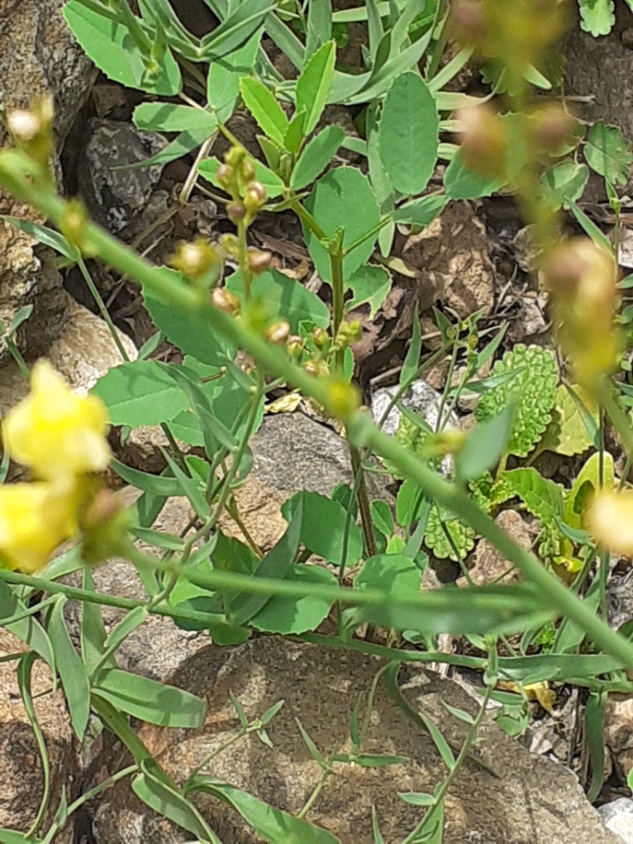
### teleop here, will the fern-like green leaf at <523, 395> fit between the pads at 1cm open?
no

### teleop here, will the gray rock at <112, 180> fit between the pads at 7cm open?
yes

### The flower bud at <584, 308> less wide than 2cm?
yes

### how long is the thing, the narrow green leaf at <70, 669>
3.4cm

